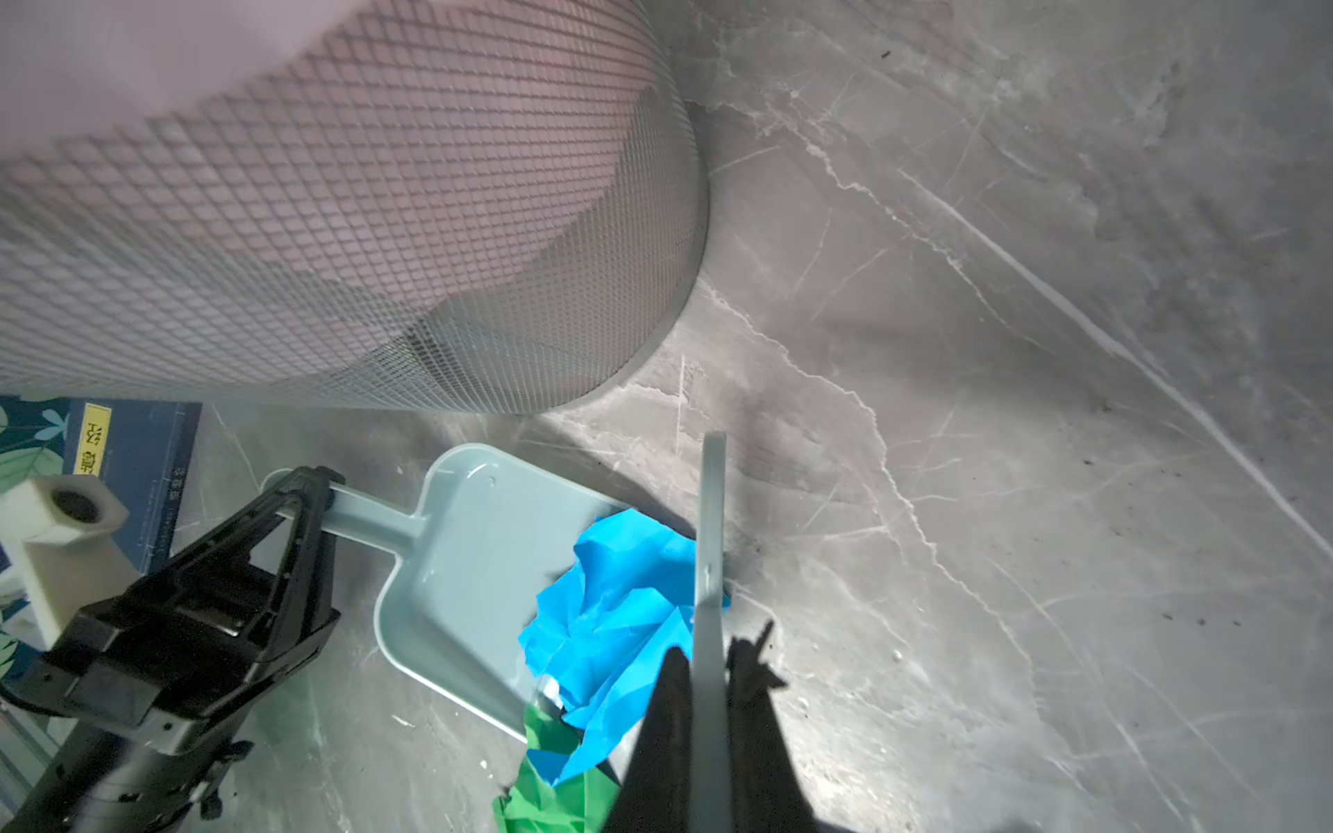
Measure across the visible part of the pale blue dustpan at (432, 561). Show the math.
Real size ≈ 12.0 cm
Edge pixels: (324, 515), (536, 606)
Apparent size = sqrt((536 - 324)^2 + (606 - 515)^2) = 231 px
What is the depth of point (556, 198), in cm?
16.3
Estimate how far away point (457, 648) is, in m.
0.267
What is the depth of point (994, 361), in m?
0.211
